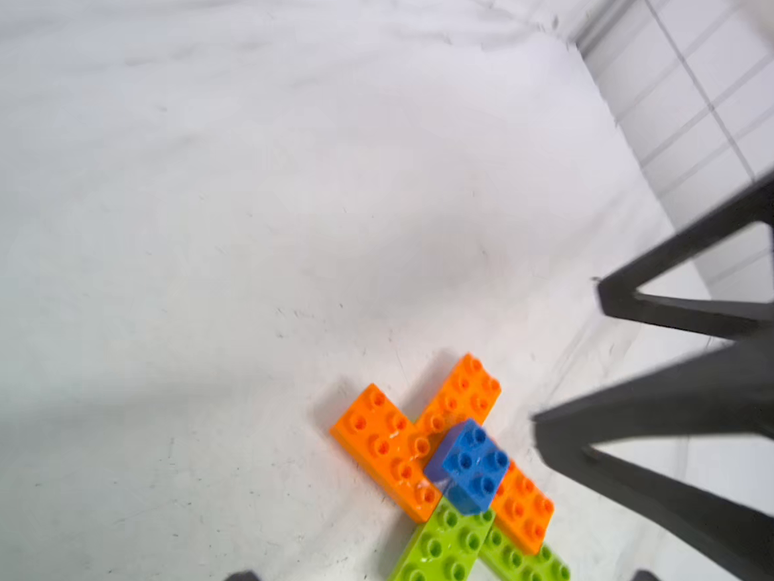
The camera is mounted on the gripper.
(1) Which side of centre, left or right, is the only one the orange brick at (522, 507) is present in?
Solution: Right.
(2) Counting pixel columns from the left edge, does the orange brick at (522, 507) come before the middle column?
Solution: No.
